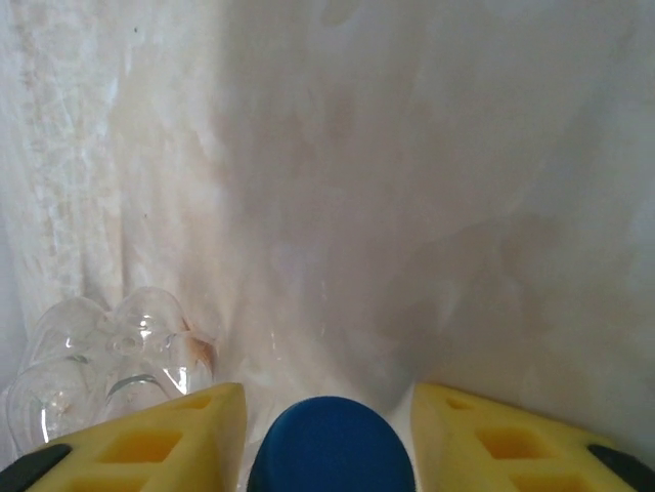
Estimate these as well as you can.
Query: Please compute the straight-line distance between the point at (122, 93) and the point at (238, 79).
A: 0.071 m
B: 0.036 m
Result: A
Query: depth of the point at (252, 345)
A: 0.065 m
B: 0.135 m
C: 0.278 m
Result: B
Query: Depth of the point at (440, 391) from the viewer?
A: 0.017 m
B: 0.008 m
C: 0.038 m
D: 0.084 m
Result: D
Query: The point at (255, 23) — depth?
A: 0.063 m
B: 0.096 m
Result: B
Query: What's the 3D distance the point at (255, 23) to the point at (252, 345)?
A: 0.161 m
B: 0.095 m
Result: B
